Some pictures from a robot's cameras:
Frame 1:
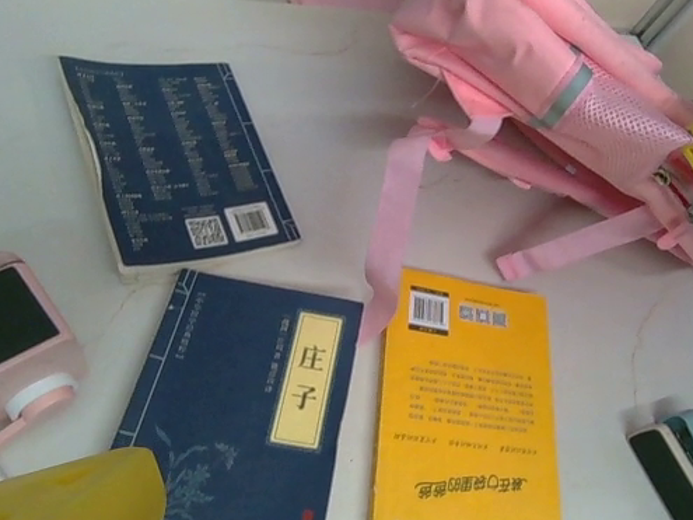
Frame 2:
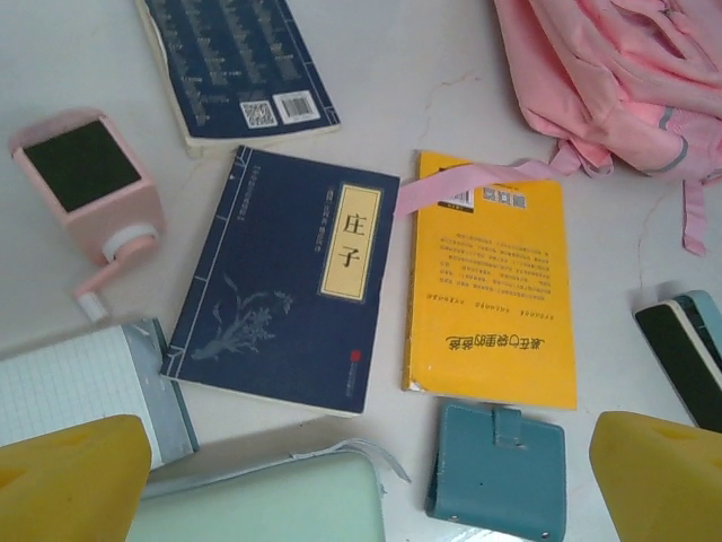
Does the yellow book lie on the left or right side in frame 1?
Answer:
right
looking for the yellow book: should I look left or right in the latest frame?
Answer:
right
